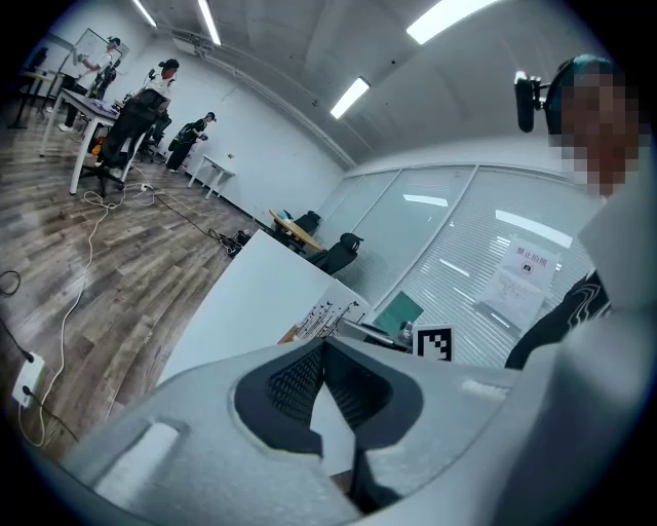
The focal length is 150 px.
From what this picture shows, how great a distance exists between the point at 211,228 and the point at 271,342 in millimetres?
2569

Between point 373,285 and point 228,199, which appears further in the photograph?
point 228,199

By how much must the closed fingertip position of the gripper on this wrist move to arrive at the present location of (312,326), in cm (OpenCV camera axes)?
(-3.6, 7.2, 17.7)

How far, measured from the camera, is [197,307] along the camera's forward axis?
3.223ft

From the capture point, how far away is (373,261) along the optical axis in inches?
60.58

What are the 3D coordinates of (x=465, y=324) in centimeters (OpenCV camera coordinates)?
(78.1, 35.5, 67.0)

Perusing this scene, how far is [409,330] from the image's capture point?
0.237 metres

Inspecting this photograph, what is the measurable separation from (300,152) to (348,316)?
4.612 metres

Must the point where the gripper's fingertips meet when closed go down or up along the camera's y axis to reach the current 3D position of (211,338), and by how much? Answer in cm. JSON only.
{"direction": "down", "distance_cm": 7.6}

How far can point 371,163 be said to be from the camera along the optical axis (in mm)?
2917

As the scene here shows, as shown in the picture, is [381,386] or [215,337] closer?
[381,386]

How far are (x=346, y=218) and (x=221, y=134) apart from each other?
3.978 metres

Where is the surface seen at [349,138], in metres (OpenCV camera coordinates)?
(0.583, -3.217, 3.407)

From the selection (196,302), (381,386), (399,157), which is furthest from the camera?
(399,157)

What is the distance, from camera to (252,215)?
3.985 m

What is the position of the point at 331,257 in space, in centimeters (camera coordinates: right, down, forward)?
(3.9, -4.1, 155.6)

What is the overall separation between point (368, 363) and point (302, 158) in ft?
15.374

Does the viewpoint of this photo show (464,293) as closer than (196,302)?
Yes

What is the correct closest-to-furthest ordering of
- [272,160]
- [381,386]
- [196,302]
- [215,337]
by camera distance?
[381,386]
[215,337]
[196,302]
[272,160]

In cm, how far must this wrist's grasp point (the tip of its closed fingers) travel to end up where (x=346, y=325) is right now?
15.7

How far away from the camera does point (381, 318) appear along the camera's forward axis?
33.55 inches

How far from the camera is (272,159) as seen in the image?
3.548 m

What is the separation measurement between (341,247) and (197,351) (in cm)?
153.3

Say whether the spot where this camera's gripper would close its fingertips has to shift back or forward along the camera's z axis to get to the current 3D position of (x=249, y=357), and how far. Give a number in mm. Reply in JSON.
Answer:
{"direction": "back", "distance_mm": 37}

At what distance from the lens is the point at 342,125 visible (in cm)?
323.9

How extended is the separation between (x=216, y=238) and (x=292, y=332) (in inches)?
90.91

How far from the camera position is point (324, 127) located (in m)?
3.209
